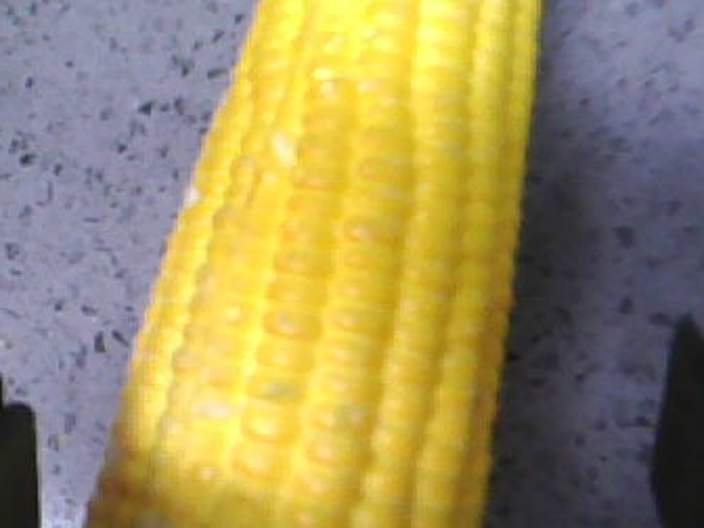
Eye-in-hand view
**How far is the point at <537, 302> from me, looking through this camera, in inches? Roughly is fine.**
Roughly 7 in

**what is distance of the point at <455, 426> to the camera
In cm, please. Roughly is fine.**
Roughly 13 cm

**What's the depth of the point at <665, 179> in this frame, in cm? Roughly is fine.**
Roughly 17 cm

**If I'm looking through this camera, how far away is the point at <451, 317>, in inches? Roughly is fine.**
Roughly 5 in

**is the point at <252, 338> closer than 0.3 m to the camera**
Yes

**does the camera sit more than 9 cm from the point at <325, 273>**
Yes

